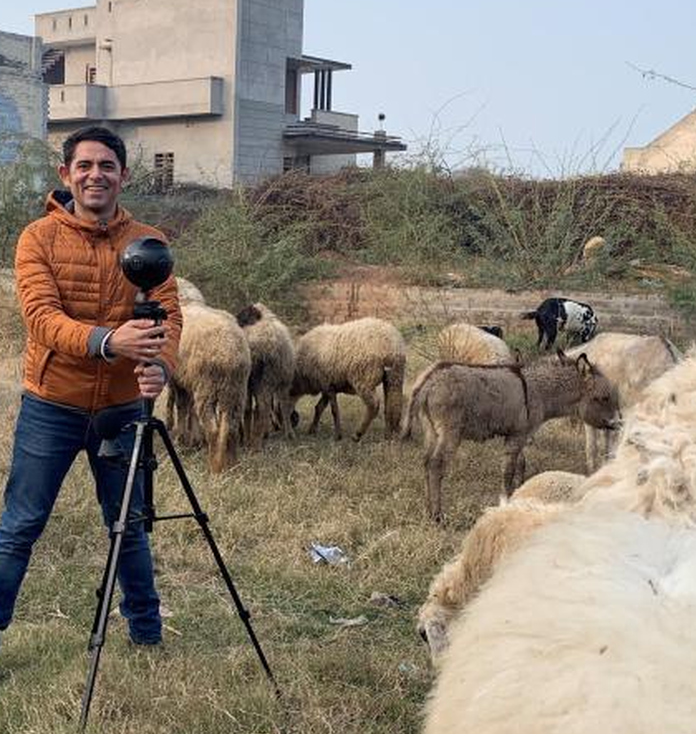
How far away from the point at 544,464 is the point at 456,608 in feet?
16.1

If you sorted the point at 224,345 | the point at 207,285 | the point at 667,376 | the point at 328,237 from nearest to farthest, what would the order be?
the point at 667,376 → the point at 224,345 → the point at 207,285 → the point at 328,237

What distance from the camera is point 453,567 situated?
12.5ft

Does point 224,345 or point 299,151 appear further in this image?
point 299,151

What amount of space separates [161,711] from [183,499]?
130 inches

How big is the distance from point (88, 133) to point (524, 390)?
438 cm

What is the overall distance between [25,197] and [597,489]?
53.9ft

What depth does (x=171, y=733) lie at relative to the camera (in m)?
3.53

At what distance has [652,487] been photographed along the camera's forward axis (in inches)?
93.2

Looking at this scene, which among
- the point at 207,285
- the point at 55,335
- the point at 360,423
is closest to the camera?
the point at 55,335

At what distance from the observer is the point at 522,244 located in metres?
14.0

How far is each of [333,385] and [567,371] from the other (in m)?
2.74

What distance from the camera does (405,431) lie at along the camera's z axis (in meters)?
8.25

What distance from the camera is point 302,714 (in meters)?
3.76

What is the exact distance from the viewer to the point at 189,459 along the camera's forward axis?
27.4ft

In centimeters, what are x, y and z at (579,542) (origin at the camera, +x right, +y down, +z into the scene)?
(48, 37, 201)

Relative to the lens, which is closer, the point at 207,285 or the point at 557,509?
the point at 557,509

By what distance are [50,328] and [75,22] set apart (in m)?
44.9

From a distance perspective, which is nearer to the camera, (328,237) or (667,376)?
(667,376)

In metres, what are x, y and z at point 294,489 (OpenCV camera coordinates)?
(-0.42, 0.94, 7.27)

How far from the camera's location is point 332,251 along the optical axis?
17.9 metres

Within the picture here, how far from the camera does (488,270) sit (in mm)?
13786

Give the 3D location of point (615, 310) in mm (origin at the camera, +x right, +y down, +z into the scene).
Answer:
(3332, -705, 11892)
